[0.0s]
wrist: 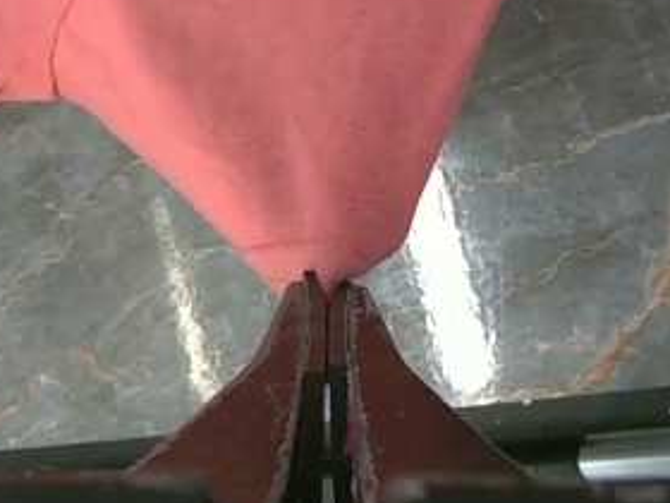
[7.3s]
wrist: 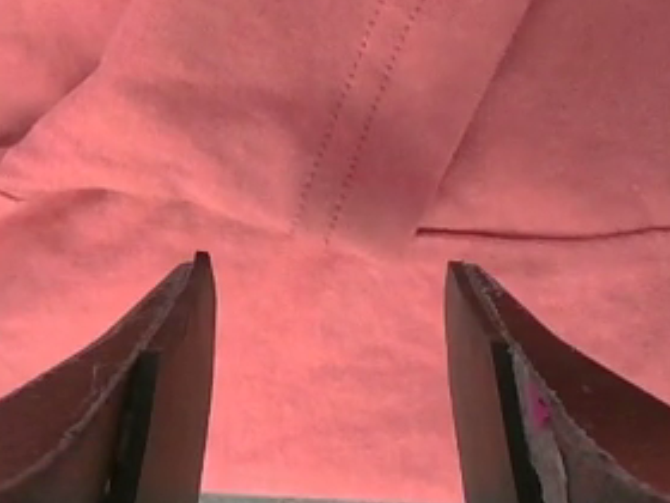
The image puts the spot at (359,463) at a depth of 21.7 cm.
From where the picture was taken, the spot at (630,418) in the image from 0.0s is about 32.4 cm away.
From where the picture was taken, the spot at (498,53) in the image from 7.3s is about 16.7 cm away.
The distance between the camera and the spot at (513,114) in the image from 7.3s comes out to 17.2 cm.
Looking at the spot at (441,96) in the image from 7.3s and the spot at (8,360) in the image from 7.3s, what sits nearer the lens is the spot at (441,96) in the image from 7.3s.
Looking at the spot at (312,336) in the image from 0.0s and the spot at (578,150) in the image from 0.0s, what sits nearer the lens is the spot at (312,336) in the image from 0.0s.
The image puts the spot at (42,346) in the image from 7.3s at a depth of 24.3 cm.
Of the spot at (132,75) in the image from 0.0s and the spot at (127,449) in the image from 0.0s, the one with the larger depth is the spot at (127,449) in the image from 0.0s.
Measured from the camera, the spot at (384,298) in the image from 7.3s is 19.8 cm away.
